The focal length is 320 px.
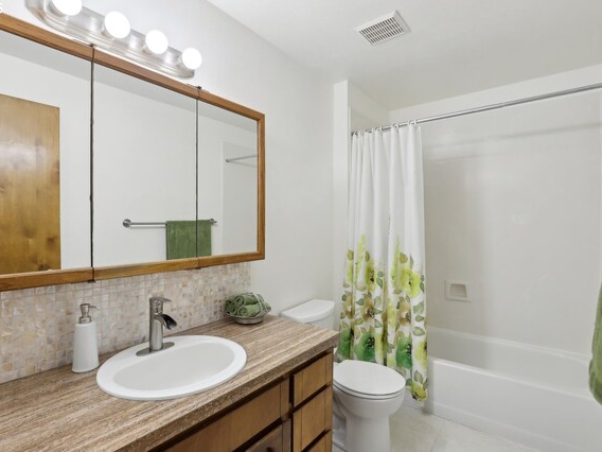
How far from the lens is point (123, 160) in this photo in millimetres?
1214

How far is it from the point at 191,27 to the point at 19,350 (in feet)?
5.05

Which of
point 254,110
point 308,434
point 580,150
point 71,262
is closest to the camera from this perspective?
point 71,262

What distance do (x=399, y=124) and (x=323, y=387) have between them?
71.5 inches

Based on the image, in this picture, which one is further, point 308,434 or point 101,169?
point 308,434

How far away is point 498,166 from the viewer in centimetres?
273

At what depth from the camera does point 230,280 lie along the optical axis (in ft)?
5.68

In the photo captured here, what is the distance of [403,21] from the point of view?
178 centimetres

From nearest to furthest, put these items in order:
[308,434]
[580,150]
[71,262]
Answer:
1. [71,262]
2. [308,434]
3. [580,150]

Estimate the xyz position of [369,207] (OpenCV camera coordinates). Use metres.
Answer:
(0.51, -0.14, 2.40)

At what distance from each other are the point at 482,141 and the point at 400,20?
152 centimetres

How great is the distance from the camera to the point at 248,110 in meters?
1.70

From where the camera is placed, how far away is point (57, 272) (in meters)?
1.01

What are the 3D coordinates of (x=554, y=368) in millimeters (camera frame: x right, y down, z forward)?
(1939, 1090, 2465)

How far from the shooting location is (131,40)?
1263mm

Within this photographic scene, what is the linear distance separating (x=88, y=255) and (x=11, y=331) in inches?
12.6

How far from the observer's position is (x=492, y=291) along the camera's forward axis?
2758mm

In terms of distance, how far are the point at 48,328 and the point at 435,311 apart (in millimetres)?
2930

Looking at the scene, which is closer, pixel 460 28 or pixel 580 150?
pixel 460 28

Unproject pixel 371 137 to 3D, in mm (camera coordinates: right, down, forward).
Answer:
(536, -677, 2428)

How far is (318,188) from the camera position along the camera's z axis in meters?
2.44

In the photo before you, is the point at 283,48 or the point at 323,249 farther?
the point at 323,249

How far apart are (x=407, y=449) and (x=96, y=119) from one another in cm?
236
